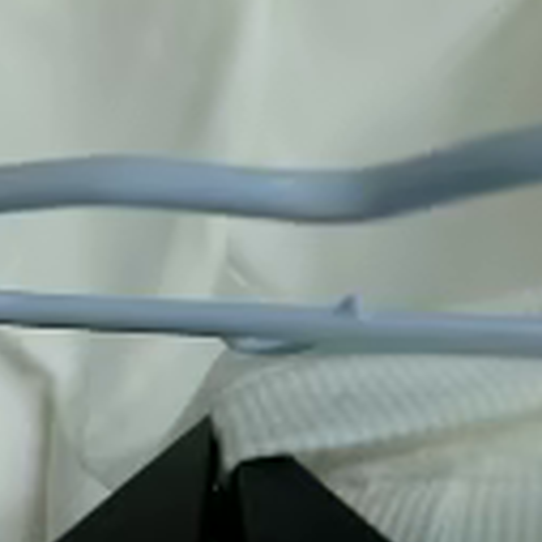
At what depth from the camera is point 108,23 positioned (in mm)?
333

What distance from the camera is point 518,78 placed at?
0.403 m

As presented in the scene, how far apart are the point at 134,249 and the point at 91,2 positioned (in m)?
0.082

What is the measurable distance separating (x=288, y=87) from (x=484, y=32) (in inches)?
3.34

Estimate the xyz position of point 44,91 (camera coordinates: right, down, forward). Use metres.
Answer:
(-0.072, -0.057, 0.325)

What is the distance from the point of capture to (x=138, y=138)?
0.340 metres

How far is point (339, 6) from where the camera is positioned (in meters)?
0.368

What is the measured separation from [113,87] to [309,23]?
76 mm

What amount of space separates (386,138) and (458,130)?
31 millimetres

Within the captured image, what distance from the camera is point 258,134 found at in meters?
0.359

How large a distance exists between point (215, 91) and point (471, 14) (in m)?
0.108

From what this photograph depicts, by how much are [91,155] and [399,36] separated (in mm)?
128

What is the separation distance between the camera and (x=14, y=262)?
326mm

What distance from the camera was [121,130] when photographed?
337 mm

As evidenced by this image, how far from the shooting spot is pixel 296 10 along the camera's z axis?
36.1 cm

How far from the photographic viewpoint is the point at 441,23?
0.387 meters

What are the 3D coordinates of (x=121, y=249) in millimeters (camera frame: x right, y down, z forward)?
(-50, -7, 343)

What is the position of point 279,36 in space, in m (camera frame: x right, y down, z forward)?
(0.003, -0.081, 0.359)
